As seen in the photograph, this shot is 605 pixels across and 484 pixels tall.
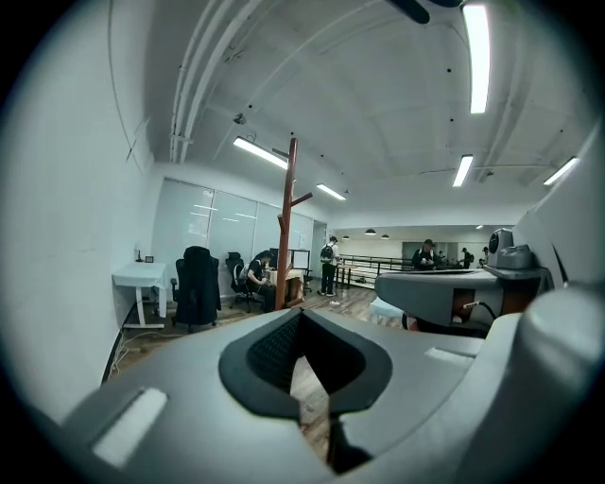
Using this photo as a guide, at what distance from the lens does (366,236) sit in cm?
538.9

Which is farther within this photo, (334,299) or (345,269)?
(345,269)

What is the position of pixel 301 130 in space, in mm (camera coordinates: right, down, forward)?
(-28, -2379, 2651)

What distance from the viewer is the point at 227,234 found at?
298.1 cm

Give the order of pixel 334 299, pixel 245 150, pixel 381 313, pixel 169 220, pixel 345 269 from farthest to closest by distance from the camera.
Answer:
pixel 345 269, pixel 334 299, pixel 245 150, pixel 169 220, pixel 381 313

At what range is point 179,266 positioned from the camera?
4.668 feet

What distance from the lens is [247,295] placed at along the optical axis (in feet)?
8.653

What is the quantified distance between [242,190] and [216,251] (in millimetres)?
1559

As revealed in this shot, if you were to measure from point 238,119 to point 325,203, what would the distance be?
4556mm

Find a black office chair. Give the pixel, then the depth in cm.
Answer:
[198, 284], 153.1 cm

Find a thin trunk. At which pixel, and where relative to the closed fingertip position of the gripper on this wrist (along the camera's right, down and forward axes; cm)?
(286,226), offset (-6.4, -10.5, 40.5)

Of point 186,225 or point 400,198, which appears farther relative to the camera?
point 400,198

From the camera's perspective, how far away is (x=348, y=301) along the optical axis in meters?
3.442

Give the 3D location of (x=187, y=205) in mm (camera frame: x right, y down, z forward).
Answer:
(-2266, -690, 2337)

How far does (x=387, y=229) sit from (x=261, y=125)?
185.48 inches

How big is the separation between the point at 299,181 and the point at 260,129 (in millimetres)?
2168

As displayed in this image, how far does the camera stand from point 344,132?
2584 mm

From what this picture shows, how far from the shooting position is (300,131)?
2675mm

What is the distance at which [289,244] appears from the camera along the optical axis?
14.190 feet

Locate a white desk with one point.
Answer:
(143, 280)
